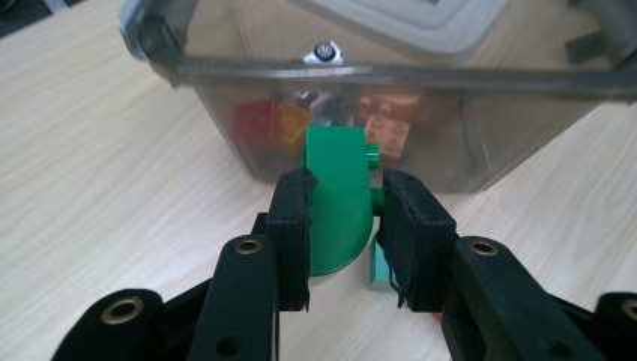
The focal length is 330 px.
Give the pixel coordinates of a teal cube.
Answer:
(380, 266)

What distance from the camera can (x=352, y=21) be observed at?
0.34m

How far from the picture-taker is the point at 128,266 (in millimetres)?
224

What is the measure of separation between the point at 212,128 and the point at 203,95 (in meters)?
0.12

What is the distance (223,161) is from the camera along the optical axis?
264 mm

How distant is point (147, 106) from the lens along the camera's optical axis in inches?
11.62

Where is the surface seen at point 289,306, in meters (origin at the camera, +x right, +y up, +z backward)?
(-0.007, -0.031, -0.080)

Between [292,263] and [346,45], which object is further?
[346,45]

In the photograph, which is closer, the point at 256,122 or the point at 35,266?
the point at 256,122

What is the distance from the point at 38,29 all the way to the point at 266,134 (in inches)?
13.88

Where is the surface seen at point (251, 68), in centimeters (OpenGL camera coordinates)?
(-2.7, 4.6, -13.2)

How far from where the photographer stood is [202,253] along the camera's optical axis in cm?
22.7

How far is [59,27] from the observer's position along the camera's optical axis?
35.4 cm

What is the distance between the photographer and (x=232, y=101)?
0.16m

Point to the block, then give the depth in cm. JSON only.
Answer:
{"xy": [340, 197], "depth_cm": 11.0}

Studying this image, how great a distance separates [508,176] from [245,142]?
7.94 inches

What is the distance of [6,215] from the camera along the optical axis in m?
0.24

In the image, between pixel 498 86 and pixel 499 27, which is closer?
pixel 498 86

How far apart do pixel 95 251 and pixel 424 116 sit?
236 mm
